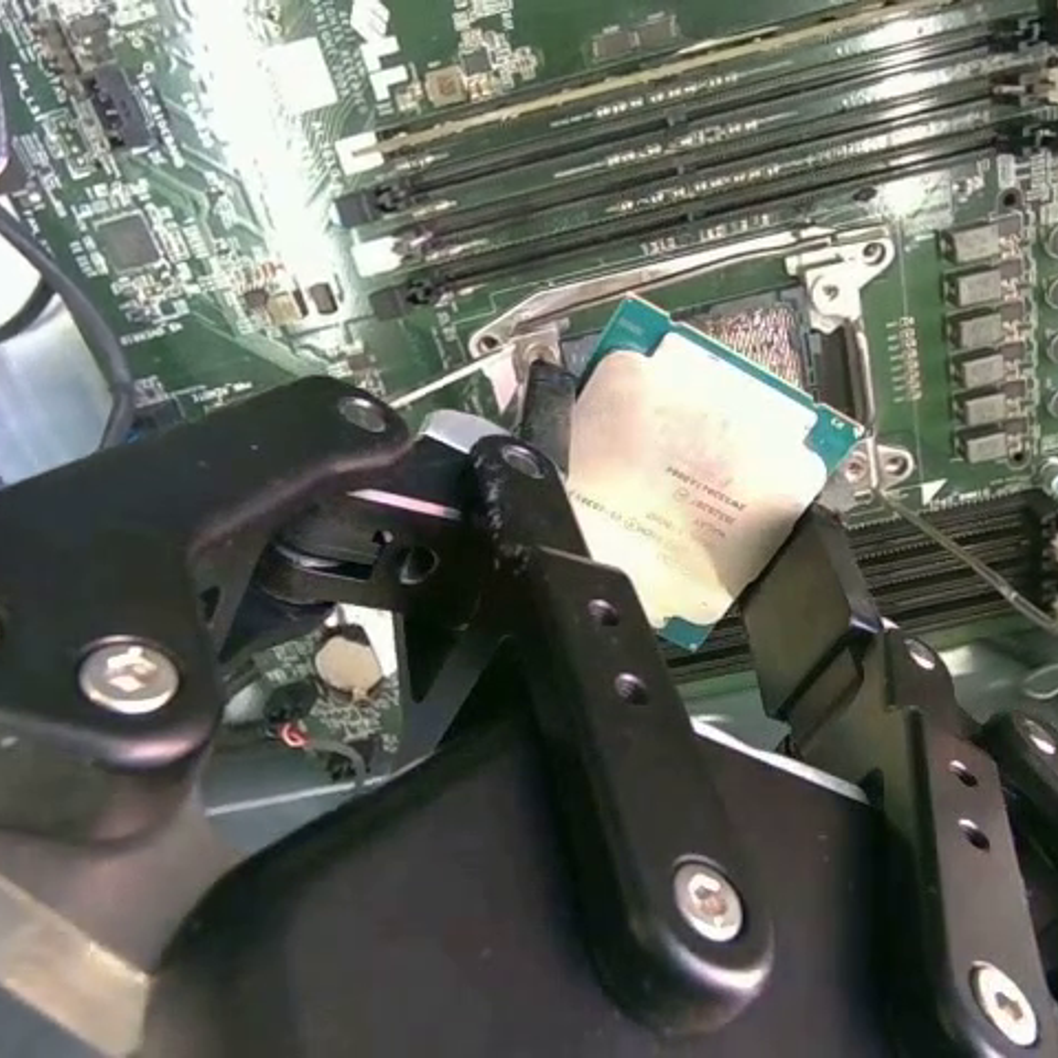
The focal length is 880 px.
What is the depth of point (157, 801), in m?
0.060
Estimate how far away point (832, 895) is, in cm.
7.8
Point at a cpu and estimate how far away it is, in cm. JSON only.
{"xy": [708, 452], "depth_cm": 14.1}
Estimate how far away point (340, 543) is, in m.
0.103
